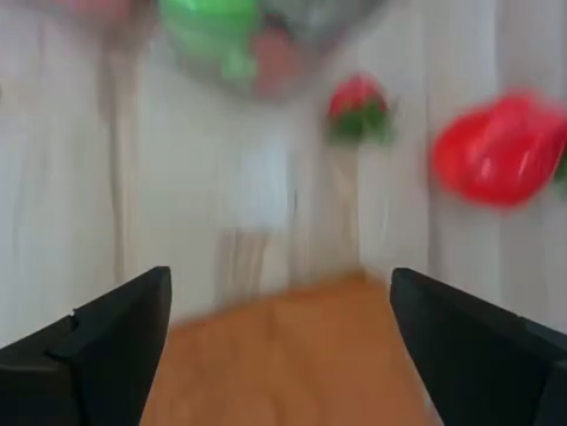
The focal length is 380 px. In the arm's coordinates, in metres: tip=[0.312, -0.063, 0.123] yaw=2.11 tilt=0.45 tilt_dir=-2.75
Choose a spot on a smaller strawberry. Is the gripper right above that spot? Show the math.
Smaller strawberry: pixel (360, 114)
Going straight down, the gripper lands at: (251, 267)
Offset right in the picture ≈ 0.056 m
Offset up in the picture ≈ 0.083 m
Picture right, in the arm's axes = (cos(yaw), sin(yaw)) = (cos(2.11), sin(2.11)) = (-0.513, 0.858)
Picture up, in the arm's axes = (-sin(yaw), cos(yaw)) = (-0.858, -0.513)
Move = offset right × picture right + offset up × picture up = 0.056 × (-0.513, 0.858) + 0.083 × (-0.858, -0.513) = (-0.100, 0.005) m
Goal = tip + move = (0.312, -0.063) + (-0.100, 0.005) = (0.212, -0.058) m
Length of the move = √((-0.100)² + 0.005²) = 0.100 m
Lined up (within 0.02 m)? 0.100 ≥ 0.02, so no
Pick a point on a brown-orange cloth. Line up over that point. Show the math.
Brown-orange cloth: pixel (293, 360)
Going straight down, the gripper lands at: (251, 267)
Offset right in the picture ≈ 0.024 m
Offset up in the picture ≈ -0.053 m
Picture right, in the arm's axes = (cos(yaw), sin(yaw)) = (cos(2.11), sin(2.11)) = (-0.513, 0.858)
Picture up, in the arm's axes = (-sin(yaw), cos(yaw)) = (-0.858, -0.513)
Move = offset right × picture right + offset up × picture up = 0.024 × (-0.513, 0.858) + (-0.053) × (-0.858, -0.513) = (0.033, 0.048) m
Goal = tip + move = (0.312, -0.063) + (0.033, 0.048) = (0.345, -0.015) m
Length of the move = √(0.033² + 0.048²) = 0.058 m
Lined up already (within 0.02 m)? 0.058 ≥ 0.02, so no
